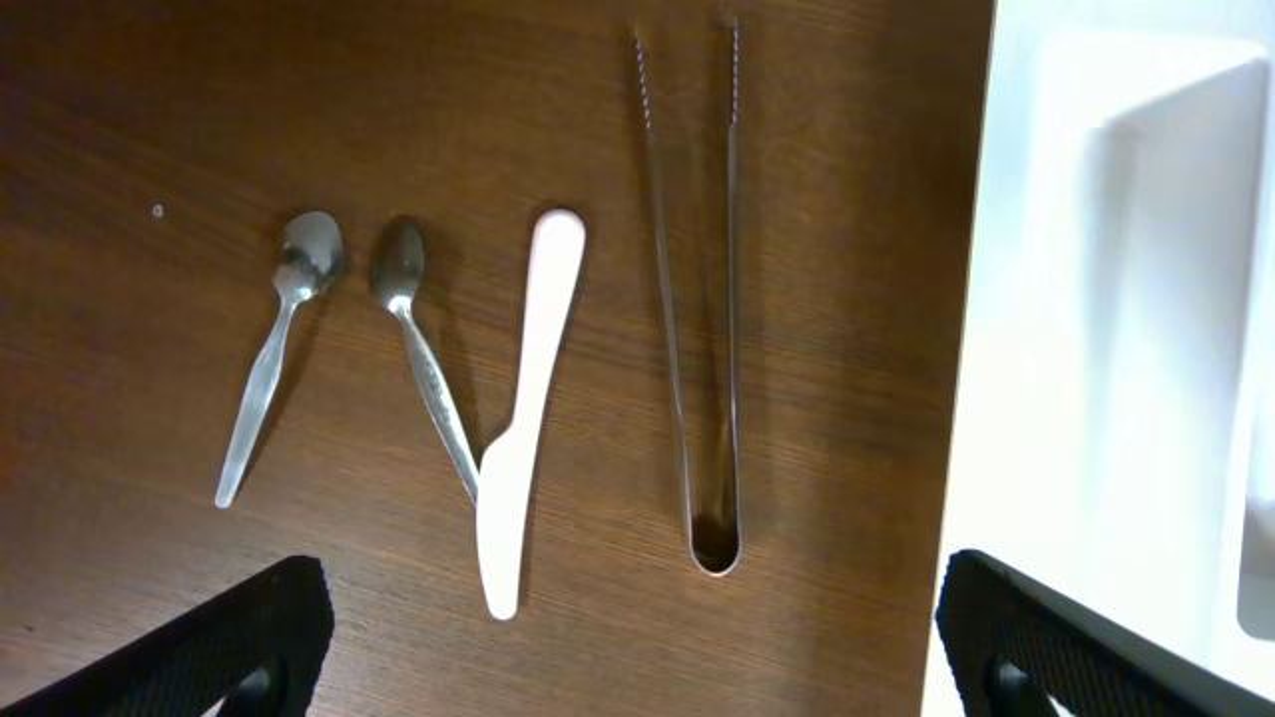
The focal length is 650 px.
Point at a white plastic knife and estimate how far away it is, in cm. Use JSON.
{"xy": [507, 469], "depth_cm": 27.7}
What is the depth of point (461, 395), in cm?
28.1
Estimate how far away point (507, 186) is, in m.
0.283
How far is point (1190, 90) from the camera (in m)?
0.231
